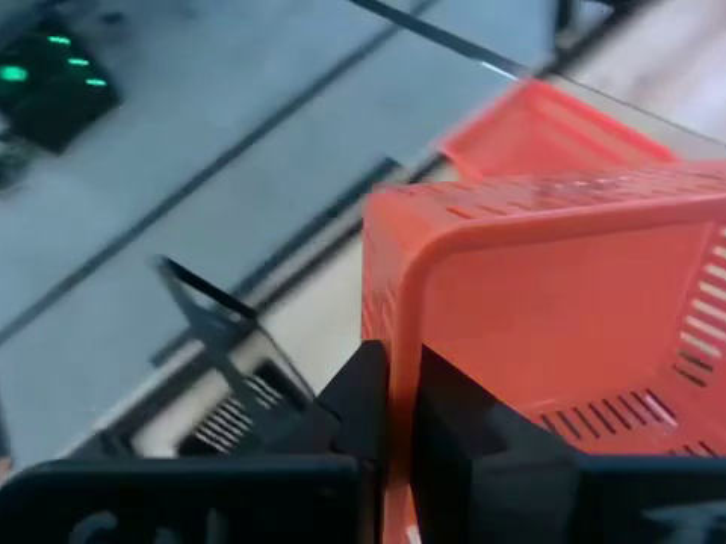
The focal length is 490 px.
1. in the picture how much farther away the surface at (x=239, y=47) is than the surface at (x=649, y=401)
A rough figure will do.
90 inches
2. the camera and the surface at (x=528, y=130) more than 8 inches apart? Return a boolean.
true
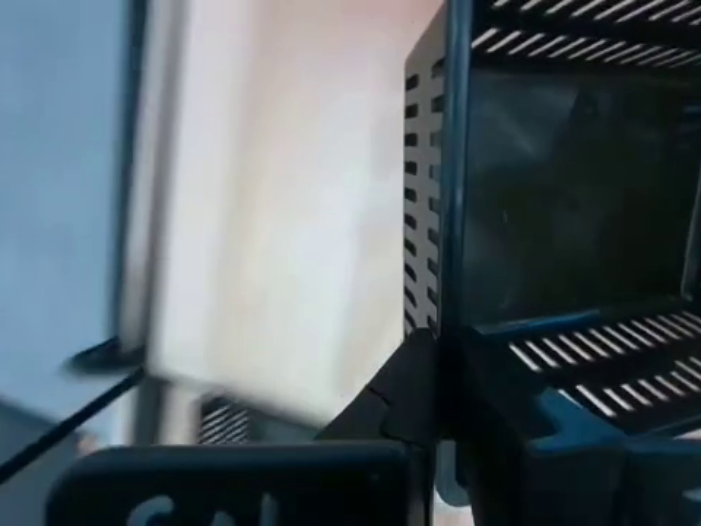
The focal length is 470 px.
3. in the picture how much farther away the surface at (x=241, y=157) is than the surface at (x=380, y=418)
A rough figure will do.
9 inches
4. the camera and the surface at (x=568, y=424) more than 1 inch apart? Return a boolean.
true
